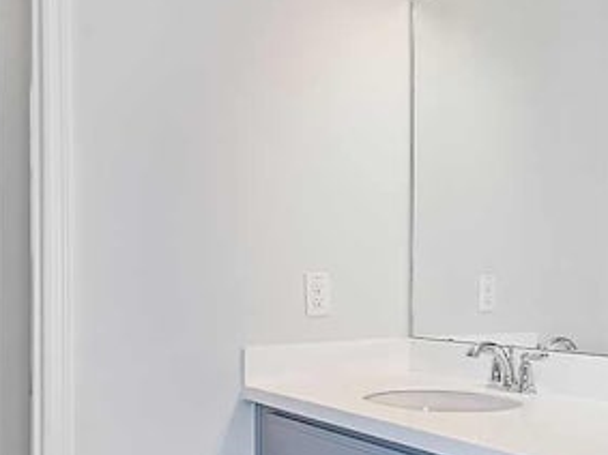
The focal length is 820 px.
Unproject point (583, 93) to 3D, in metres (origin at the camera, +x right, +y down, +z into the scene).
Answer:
(0.62, -0.30, 1.78)

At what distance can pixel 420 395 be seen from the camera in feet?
6.00

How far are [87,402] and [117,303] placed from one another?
0.21 metres

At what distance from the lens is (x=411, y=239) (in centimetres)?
217

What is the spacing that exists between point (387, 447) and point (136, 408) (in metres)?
0.62

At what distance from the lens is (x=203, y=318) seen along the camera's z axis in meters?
1.86

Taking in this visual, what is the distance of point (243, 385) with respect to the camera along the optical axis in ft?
6.21

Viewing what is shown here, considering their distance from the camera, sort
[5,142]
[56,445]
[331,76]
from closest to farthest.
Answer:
[56,445]
[331,76]
[5,142]

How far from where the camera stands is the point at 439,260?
212 cm

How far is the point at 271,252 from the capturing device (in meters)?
1.94

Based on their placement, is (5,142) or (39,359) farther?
(5,142)

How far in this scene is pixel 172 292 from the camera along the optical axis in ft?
6.00

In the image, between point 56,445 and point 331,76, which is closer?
point 56,445

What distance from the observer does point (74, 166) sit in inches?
68.9

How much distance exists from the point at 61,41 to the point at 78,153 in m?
0.23

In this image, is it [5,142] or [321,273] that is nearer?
[321,273]

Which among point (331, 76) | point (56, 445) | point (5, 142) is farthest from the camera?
point (5, 142)

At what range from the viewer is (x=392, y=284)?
2133mm

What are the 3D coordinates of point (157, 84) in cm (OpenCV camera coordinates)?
(-31, -31, 185)

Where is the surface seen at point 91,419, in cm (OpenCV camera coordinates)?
(-44, 40, 174)

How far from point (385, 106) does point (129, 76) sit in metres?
0.67

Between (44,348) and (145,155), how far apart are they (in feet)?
1.50

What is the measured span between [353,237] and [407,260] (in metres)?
0.18
